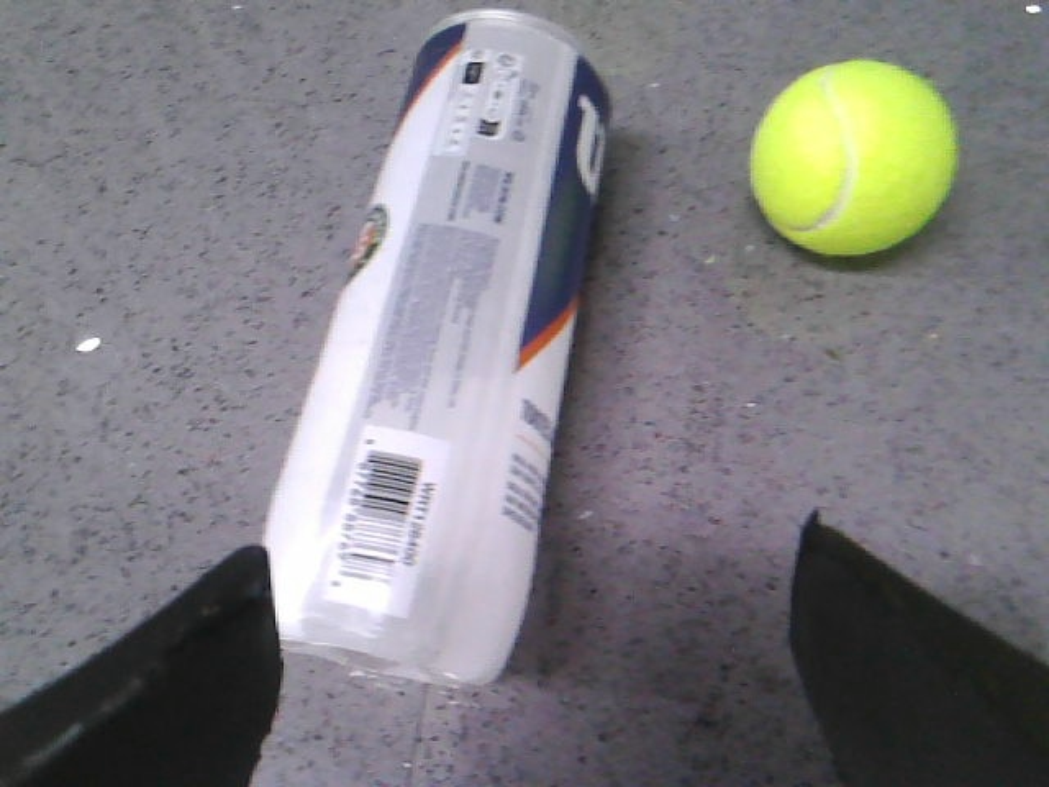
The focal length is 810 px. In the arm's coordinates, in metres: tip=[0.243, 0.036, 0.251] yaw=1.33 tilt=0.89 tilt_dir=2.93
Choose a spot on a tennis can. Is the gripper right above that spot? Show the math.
Tennis can: pixel (402, 525)
Where the gripper would land: (555, 726)
Offset right in the image ≈ -0.035 m
Offset up in the image ≈ 0.037 m
Image right, in the arm's axes = (cos(yaw), sin(yaw)) = (cos(1.33), sin(1.33)) = (0.238, 0.971)
Image up, in the arm's axes = (-sin(yaw), cos(yaw)) = (-0.971, 0.238)
Move = offset right × image right + offset up × image up = -0.035 × (0.238, 0.971) + 0.037 × (-0.971, 0.238) = (-0.044, -0.025) m
New position = tip + move = (0.243, 0.036) + (-0.044, -0.025) = (0.199, 0.011) m
Distance to move = √((-0.044)² + (-0.025)²) = 0.051 m
Lined up (within 0.02 m)? 0.051 ≥ 0.02, so no
